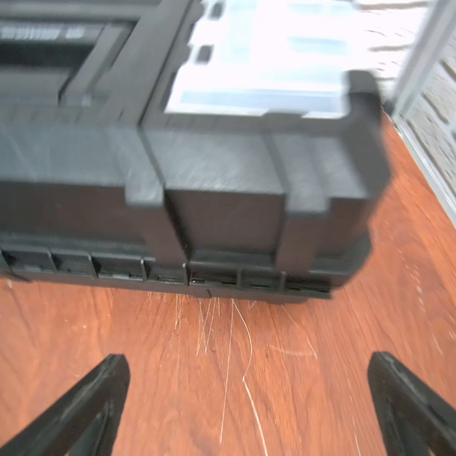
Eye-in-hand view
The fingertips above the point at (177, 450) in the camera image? Yes
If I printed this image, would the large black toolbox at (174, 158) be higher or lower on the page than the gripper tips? Higher
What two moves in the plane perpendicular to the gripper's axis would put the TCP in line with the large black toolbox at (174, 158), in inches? Left: 1.5 in and up: 2.4 in
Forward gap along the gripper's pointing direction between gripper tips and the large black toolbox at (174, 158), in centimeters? 5.4 cm
